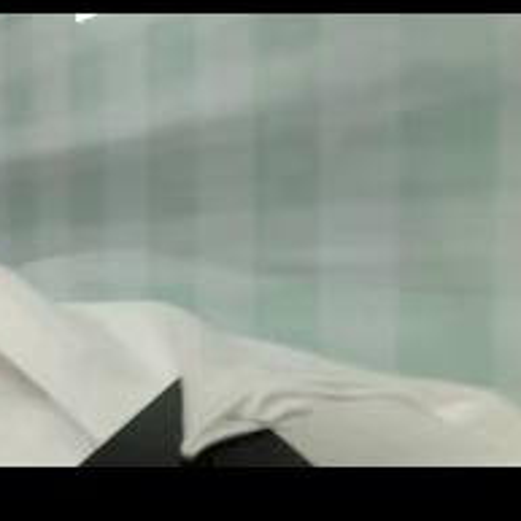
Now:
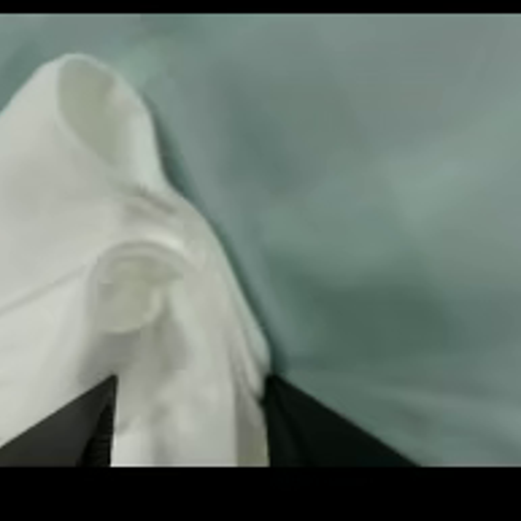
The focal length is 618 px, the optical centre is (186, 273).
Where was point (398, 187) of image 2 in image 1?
out of view
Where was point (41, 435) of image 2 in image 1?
on the gripper
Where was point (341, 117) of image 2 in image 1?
out of view
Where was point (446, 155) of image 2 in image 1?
out of view
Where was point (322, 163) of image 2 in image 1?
out of view
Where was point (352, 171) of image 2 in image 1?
out of view
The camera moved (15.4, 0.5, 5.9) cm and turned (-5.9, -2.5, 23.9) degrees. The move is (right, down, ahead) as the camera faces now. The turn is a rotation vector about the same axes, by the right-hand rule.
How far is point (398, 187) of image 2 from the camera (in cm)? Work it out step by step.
Match in image 1: out of view, so can't triangulate
Depth by eye ≈ 13.4 cm
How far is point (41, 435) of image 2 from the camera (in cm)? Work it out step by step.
Match in image 1: it moves with the camera, so can't triangulate
Depth by eye ≈ 14.5 cm
